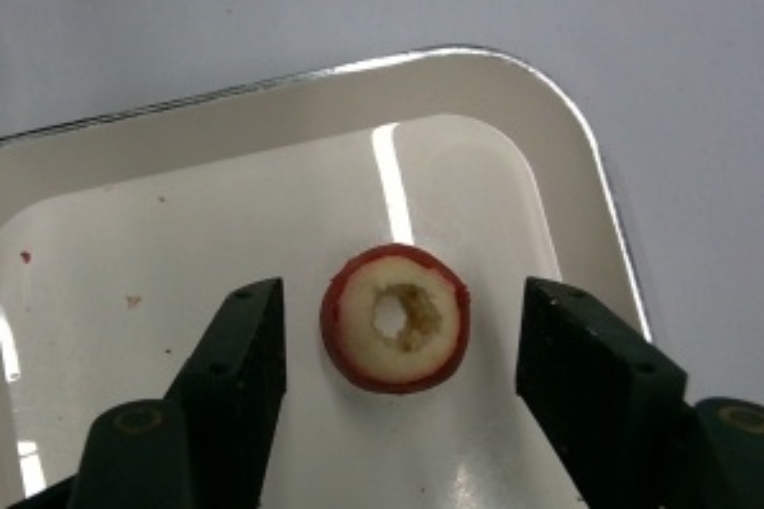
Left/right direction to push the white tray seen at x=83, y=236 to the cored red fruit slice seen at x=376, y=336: right.
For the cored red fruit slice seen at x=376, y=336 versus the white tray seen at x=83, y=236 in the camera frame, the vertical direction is down.
